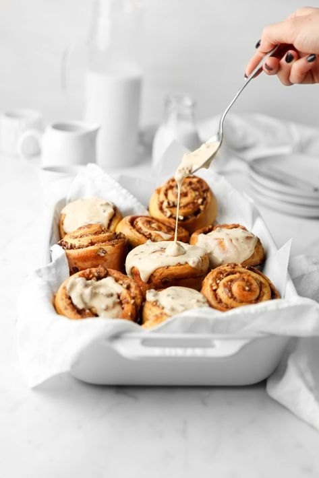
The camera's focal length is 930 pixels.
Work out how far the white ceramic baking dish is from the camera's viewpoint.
30.9 in.
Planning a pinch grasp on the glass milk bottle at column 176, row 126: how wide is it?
2.3 in.
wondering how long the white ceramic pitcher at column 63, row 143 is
4.2 in.
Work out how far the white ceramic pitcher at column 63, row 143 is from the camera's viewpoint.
50.9 in.
